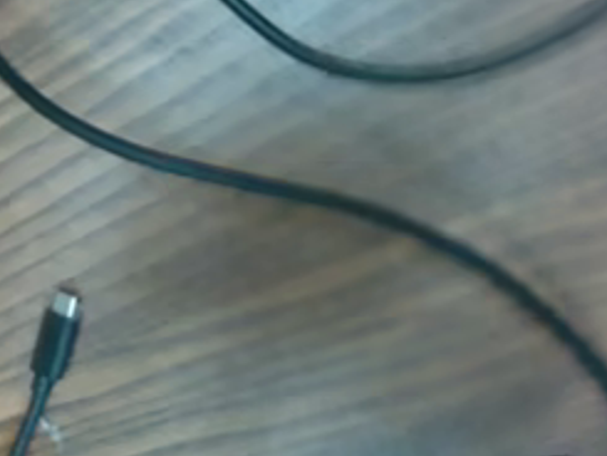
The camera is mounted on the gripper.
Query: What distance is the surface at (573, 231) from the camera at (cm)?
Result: approx. 25.0 cm
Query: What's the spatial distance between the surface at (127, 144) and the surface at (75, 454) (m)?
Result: approx. 0.102 m
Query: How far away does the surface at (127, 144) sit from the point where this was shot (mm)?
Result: approx. 245 mm
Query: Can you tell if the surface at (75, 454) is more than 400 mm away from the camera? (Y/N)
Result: N
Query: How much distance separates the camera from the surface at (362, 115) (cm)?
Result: approx. 24.5 cm
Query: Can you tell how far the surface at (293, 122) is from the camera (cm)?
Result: approx. 24.5 cm
